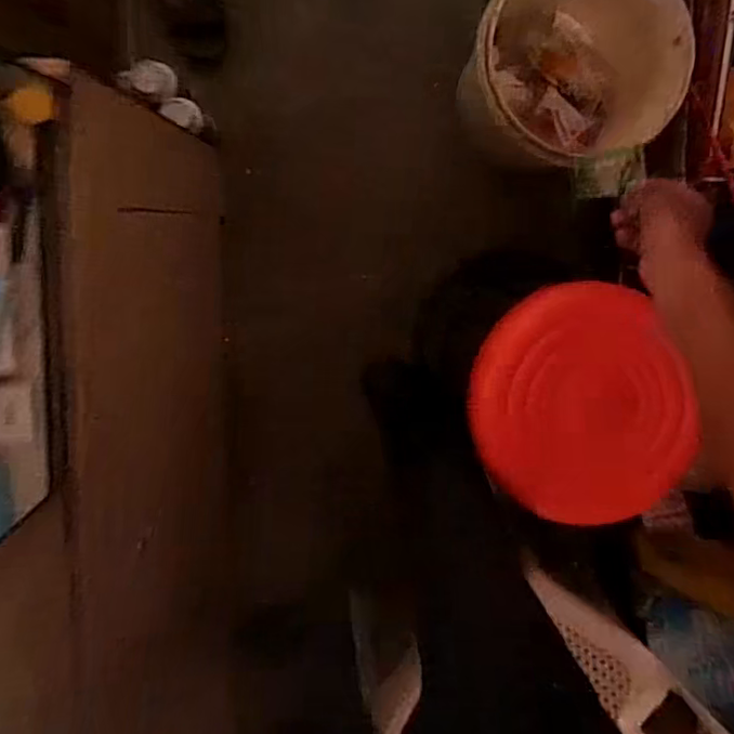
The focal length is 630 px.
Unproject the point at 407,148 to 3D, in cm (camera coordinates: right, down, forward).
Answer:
(8.4, -44.9, 122.4)

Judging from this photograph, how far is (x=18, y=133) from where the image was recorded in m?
0.49

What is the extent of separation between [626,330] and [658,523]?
0.44m

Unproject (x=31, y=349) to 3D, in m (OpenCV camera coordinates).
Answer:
(-0.275, -0.019, 0.536)

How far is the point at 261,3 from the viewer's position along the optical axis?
111.6cm

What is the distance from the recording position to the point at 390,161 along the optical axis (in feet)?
4.07

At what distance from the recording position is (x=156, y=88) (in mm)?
969

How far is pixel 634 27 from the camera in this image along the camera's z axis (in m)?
0.86

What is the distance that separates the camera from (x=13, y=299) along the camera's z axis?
523 millimetres

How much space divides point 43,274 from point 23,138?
11.1 cm

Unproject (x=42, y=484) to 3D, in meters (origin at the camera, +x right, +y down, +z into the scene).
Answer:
(-0.267, 0.091, 0.556)

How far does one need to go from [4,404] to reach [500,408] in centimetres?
53.5

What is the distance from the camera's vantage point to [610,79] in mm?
933

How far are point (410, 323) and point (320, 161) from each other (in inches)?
15.21

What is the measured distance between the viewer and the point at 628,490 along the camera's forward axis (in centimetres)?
83.3

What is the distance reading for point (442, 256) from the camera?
124.5 cm

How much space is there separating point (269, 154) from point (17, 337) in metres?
0.85
